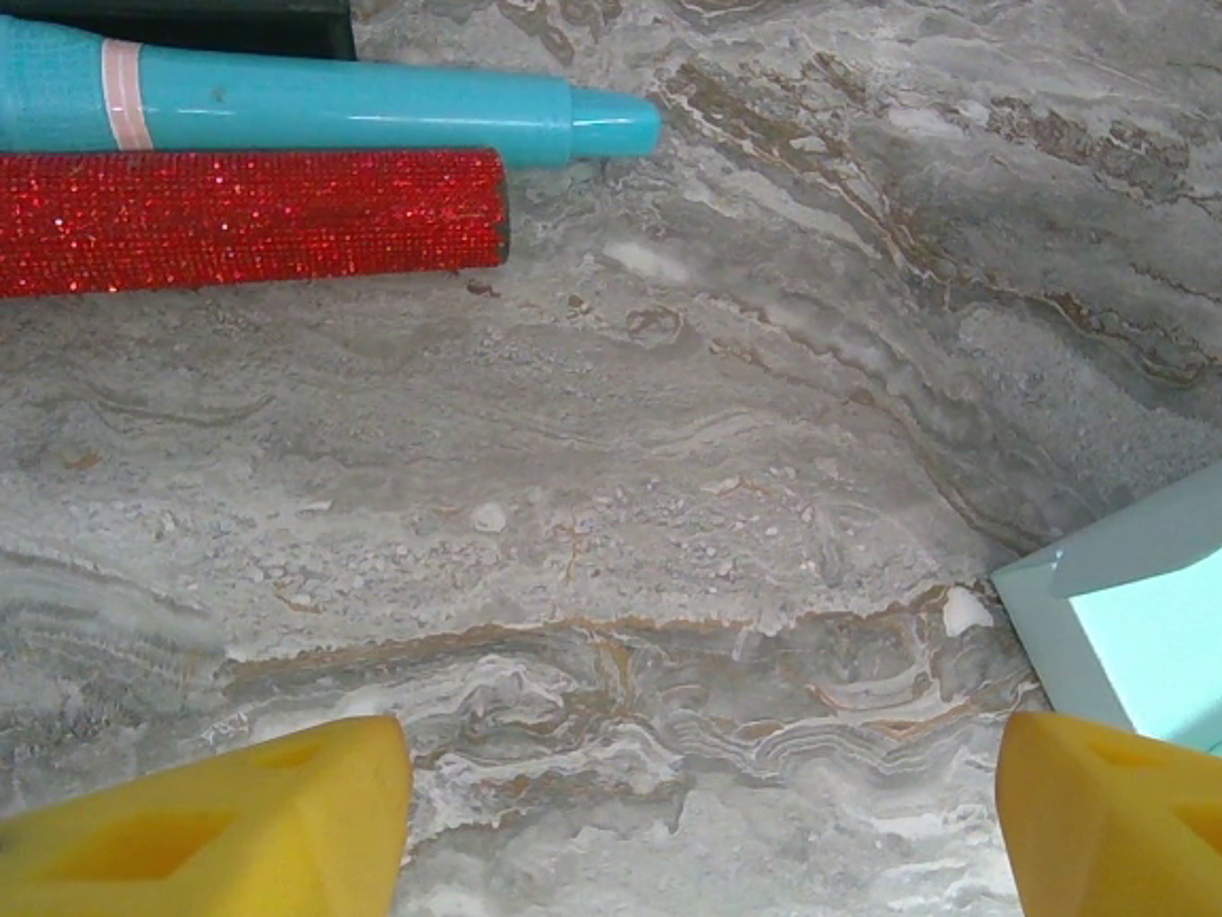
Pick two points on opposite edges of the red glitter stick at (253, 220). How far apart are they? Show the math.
True size ~ 3.7 cm
Edge pixels: (252, 154), (255, 280)
Apparent size = sqrt((255 - 252)**2 + (280 - 154)**2) = 126 px
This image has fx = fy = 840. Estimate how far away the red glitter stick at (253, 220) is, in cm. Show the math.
Depth = focal length * true size / apparent size = 840 * 3.7 / 126 = 24.7 cm
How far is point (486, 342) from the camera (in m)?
0.292
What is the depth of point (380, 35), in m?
0.313
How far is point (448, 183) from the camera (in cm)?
26.5
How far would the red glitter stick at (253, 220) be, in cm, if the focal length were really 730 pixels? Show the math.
Depth = focal length * true size / apparent size = 730 * 3.7 / 126 = 21.4 cm
